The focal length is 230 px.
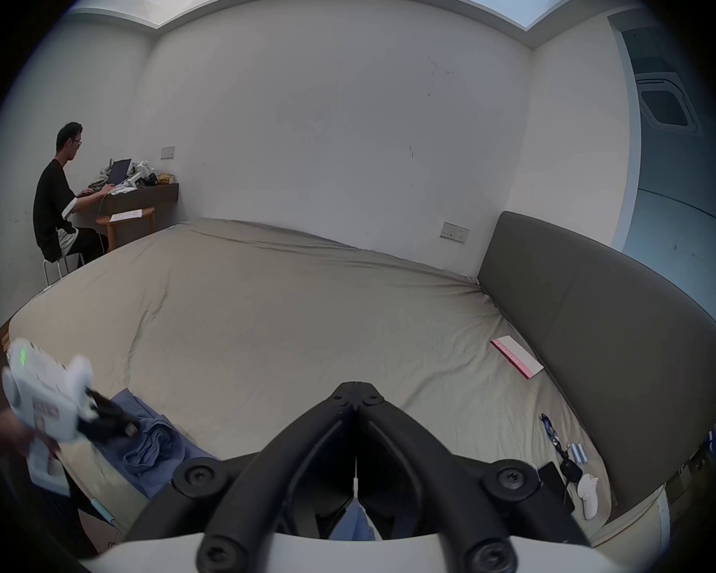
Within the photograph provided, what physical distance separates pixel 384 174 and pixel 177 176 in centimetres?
154.8

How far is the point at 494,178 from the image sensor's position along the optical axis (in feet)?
3.719

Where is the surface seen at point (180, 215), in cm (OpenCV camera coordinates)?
(-139.8, -56.0, 136.8)

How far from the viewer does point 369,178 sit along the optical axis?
3.993ft

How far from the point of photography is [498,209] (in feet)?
3.966

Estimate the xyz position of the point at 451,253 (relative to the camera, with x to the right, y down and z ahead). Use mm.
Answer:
(601, -216, 1361)

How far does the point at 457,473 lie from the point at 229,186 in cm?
168.1

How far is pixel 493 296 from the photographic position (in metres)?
1.128

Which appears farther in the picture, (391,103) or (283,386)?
(391,103)

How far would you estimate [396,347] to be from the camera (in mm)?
622

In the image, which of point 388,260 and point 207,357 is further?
point 388,260

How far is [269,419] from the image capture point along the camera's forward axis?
34.7 cm

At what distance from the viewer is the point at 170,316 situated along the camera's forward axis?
0.487 m

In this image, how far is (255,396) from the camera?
38.1cm

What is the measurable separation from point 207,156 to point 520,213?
2.043 meters

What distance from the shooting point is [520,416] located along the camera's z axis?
43.7 centimetres

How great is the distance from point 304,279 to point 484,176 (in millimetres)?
1207

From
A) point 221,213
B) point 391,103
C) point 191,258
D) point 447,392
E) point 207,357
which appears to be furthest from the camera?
point 221,213

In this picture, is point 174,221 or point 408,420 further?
point 174,221

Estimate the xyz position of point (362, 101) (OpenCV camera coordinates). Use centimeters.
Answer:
(2.5, -106.2, 102.0)

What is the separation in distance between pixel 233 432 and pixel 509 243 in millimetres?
1386

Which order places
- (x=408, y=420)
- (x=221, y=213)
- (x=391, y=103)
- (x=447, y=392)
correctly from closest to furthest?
1. (x=408, y=420)
2. (x=447, y=392)
3. (x=391, y=103)
4. (x=221, y=213)

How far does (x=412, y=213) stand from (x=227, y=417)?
1.301m
